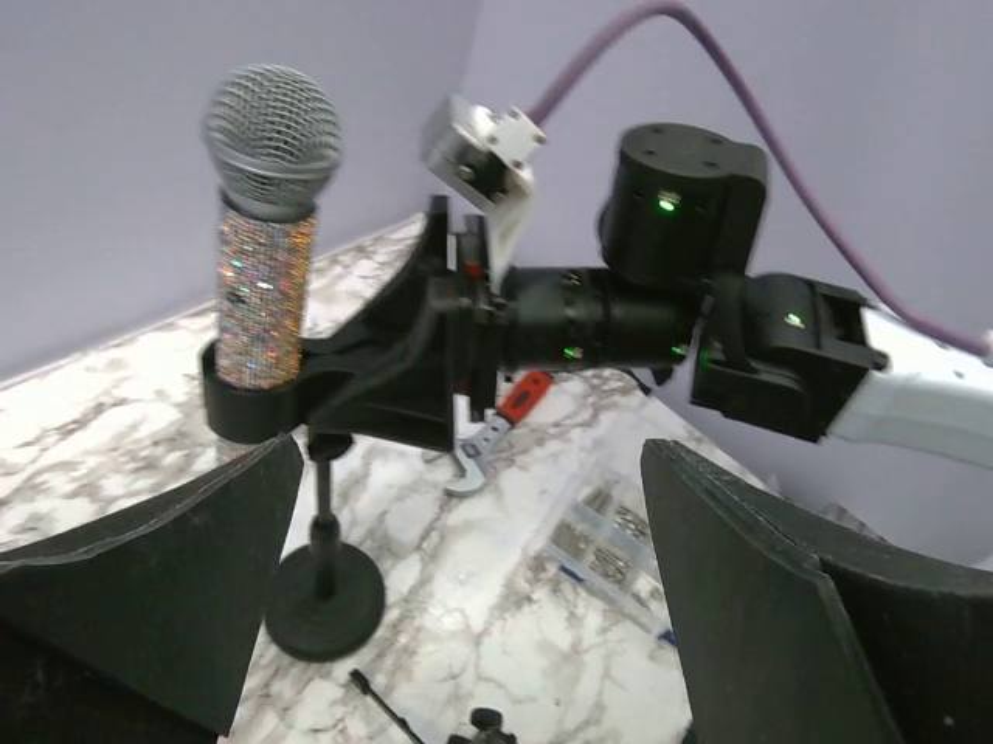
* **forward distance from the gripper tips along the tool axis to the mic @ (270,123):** 13.2 cm.
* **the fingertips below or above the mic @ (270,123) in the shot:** Below.
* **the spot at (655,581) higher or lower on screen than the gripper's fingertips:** Lower.
